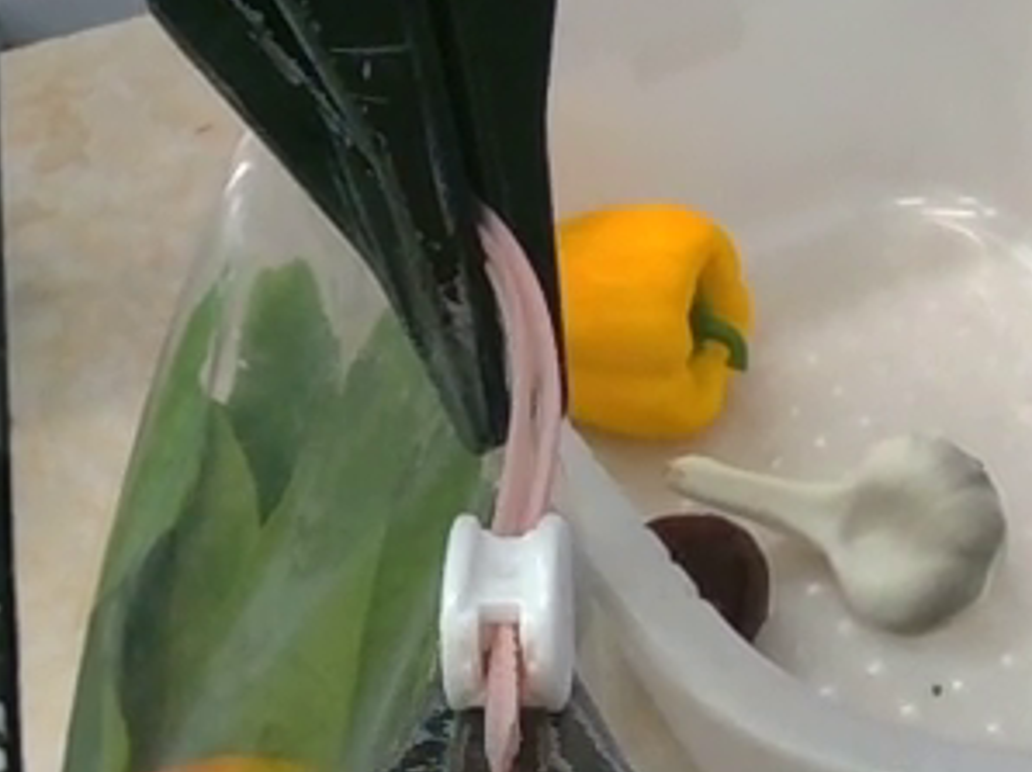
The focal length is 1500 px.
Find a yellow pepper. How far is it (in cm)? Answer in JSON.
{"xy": [652, 289], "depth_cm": 49.3}
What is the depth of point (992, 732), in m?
0.444
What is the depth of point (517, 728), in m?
0.123
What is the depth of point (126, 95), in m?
0.740
